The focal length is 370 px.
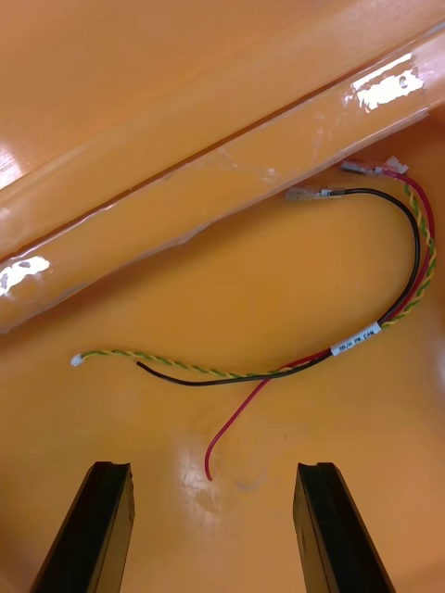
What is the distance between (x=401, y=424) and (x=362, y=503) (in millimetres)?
51

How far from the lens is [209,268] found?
6.39 inches

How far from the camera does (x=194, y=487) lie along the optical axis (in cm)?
19.3

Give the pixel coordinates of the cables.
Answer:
[278, 373]

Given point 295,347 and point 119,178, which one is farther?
point 295,347

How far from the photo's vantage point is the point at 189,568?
0.209 meters

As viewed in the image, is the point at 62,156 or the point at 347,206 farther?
the point at 347,206

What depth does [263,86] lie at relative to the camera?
0.086 meters

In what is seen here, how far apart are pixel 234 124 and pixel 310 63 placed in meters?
0.022

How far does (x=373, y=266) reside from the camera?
16.2cm

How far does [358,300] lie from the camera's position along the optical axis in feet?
0.546

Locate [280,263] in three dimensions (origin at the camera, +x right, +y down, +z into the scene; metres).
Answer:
(0.029, -0.014, 0.162)

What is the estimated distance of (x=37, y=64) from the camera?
0.462ft

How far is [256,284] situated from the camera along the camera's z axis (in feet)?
0.539

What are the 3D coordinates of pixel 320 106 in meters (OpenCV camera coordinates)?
(0.025, -0.046, 0.087)

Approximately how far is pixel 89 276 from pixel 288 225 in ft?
0.301

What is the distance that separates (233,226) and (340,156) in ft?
0.232

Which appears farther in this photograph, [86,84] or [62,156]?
[86,84]
